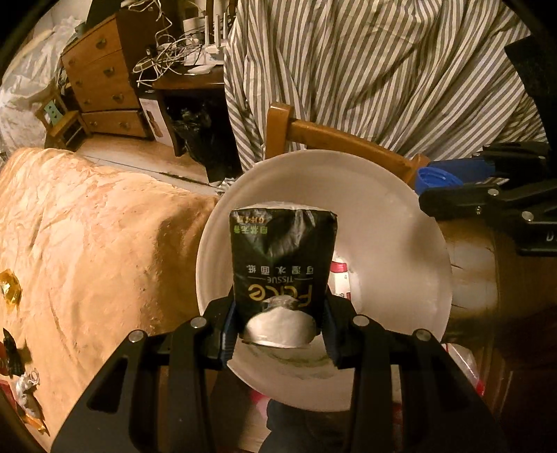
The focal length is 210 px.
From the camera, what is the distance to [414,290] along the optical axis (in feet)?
0.715

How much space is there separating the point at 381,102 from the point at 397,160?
0.334m

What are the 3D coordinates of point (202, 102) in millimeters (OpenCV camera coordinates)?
(-272, -443, 611)

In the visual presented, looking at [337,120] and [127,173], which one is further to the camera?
[337,120]

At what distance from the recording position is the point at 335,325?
0.254ft

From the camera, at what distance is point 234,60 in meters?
0.473

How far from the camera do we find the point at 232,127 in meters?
0.637

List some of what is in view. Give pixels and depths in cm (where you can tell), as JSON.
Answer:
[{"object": "dresser", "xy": [104, 87]}, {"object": "black tissue pack", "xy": [282, 265], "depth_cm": 8.3}, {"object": "white bucket", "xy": [411, 216], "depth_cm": 22.2}, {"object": "blue cap", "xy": [435, 176], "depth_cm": 11.3}]

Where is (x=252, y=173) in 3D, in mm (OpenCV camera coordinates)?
(-28, -56, 204)

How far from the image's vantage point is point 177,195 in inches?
9.23

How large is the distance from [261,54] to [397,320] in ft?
2.079

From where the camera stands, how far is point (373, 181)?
0.793 feet

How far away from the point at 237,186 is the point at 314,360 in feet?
0.901

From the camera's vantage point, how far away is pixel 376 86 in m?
0.441

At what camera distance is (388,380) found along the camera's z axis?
4.6 cm

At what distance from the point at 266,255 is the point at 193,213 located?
0.183 metres

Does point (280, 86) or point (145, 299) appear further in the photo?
point (280, 86)
